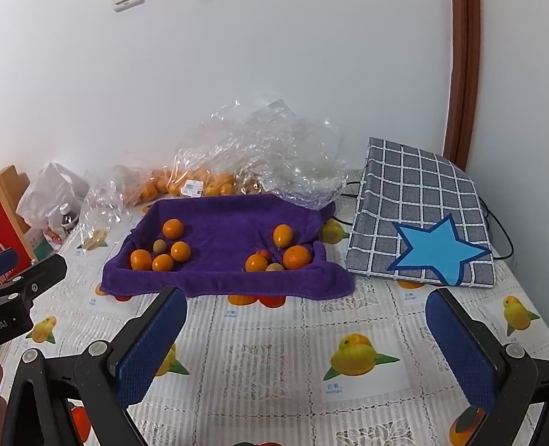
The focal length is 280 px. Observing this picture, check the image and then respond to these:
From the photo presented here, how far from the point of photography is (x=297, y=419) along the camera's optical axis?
0.793 ft

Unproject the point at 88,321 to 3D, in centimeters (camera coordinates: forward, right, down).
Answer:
(35.9, -30.0, 15.8)

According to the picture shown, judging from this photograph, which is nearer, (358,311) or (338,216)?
(358,311)

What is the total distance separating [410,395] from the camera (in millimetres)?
238

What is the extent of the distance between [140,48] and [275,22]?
0.336m

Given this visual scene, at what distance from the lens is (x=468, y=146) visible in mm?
568

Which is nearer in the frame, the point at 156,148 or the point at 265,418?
the point at 265,418

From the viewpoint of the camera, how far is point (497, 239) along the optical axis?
464 millimetres

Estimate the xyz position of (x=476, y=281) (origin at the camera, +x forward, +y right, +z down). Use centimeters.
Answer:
(32.1, 28.4, 8.9)

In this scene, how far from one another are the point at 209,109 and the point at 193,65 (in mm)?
116

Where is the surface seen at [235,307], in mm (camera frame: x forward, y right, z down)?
(379, -56, 117)

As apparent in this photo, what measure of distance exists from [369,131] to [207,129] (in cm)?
39.2

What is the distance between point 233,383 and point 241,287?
0.140 m

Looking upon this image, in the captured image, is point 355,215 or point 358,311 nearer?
point 358,311

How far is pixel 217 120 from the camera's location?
0.594 metres

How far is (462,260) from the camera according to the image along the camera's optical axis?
351 millimetres

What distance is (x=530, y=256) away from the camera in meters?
0.365

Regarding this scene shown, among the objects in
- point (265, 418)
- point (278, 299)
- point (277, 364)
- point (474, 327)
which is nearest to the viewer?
point (474, 327)

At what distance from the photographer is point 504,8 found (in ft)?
0.961

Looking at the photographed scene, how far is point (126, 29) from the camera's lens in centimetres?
50.6

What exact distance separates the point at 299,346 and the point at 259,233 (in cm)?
22.5

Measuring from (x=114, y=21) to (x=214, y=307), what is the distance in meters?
0.707

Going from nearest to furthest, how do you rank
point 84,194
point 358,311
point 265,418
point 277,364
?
1. point 265,418
2. point 277,364
3. point 358,311
4. point 84,194
